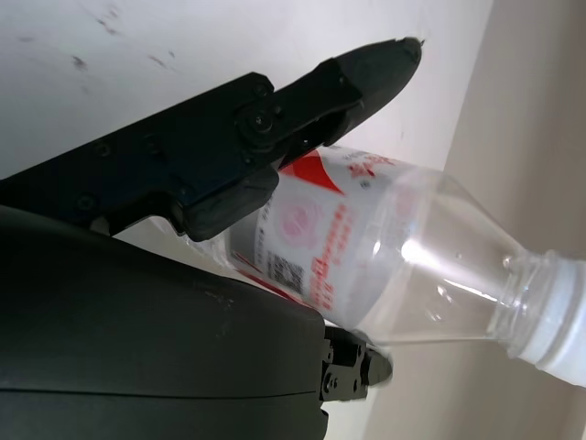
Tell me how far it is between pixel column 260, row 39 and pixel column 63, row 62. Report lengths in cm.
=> about 11.0 cm
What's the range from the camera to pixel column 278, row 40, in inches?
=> about 8.7 in
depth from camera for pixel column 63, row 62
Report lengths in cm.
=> about 13.3 cm
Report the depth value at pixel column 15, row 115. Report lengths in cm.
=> about 12.5 cm
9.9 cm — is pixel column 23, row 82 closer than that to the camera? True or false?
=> false
